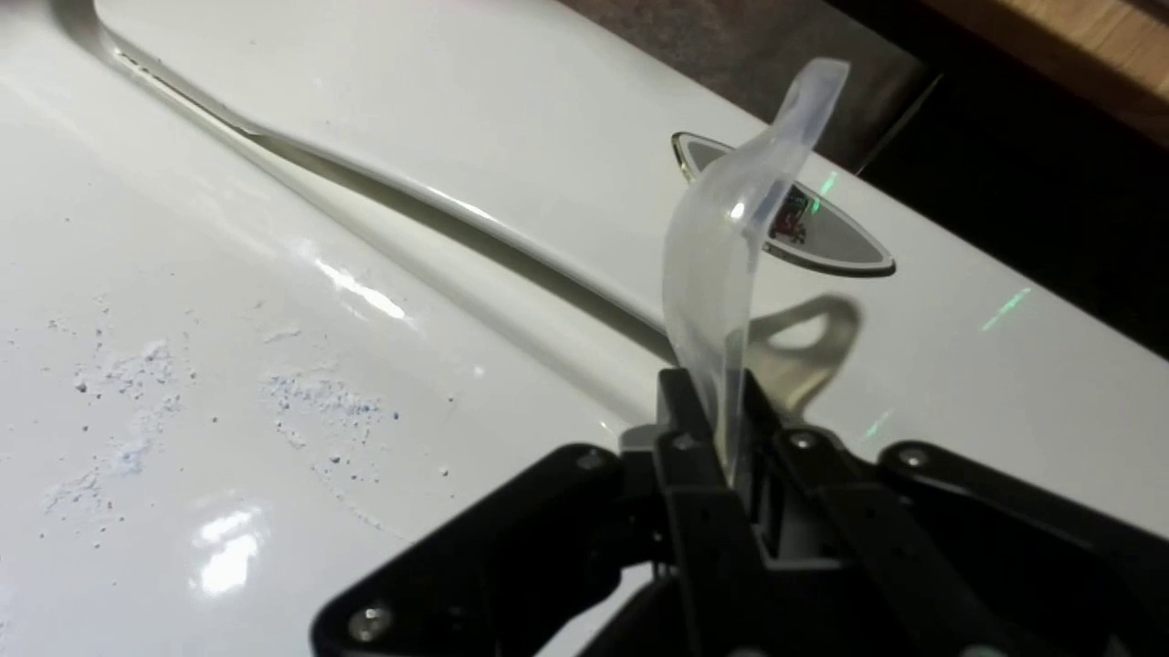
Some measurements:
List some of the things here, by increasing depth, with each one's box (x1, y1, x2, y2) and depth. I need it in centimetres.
white powder: [262, 370, 384, 530], 20.9 cm
white powder: [44, 339, 184, 518], 22.0 cm

